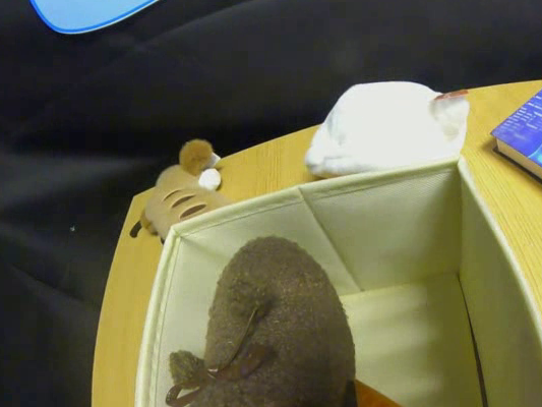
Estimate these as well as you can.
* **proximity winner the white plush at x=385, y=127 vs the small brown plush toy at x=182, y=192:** The white plush.
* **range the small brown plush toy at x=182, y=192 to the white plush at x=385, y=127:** 294 mm.
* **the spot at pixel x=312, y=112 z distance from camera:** 577 mm.
